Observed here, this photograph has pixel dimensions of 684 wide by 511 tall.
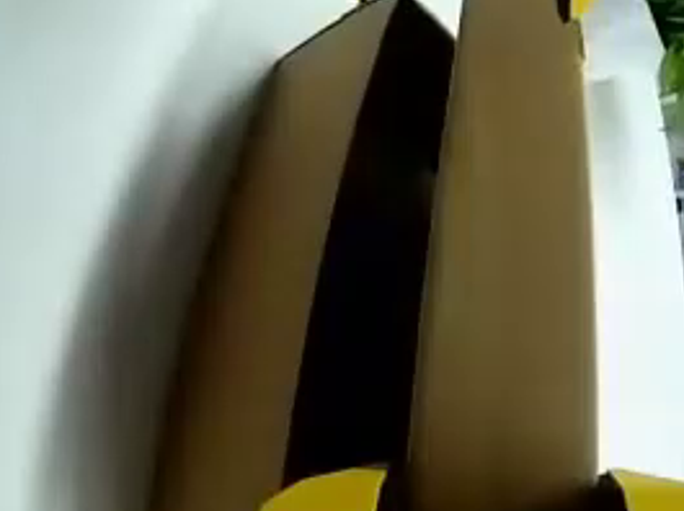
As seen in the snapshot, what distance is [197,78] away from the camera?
9.97 inches

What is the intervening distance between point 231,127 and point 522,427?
0.690ft

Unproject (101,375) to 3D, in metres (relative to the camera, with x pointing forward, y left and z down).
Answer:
(0.198, 0.097, 0.047)

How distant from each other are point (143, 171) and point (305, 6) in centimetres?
15.8

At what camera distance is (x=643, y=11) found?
54.7 centimetres

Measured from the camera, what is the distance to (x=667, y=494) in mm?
82

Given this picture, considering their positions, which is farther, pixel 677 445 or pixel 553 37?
pixel 677 445

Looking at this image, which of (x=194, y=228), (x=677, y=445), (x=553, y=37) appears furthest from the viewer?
(x=677, y=445)

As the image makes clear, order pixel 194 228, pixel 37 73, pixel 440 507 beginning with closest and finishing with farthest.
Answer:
pixel 440 507 → pixel 37 73 → pixel 194 228

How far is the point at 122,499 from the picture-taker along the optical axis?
7.47 inches

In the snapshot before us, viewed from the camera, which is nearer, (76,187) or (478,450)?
(478,450)

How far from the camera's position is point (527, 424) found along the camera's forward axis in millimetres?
102

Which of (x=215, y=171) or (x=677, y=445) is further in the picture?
(x=677, y=445)

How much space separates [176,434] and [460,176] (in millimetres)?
150

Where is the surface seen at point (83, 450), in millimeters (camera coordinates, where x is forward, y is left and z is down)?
(184, 103, 74)

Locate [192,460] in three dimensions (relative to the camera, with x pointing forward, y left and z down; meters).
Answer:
(0.185, 0.058, 0.074)

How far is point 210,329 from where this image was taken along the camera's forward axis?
0.693 feet

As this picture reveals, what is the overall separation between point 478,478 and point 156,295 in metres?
0.164

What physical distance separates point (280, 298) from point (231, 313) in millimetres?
33

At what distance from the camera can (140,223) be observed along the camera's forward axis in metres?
0.223

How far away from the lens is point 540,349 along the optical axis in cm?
10.7

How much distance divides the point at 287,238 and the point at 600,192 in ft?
1.817

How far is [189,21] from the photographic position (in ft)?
0.831
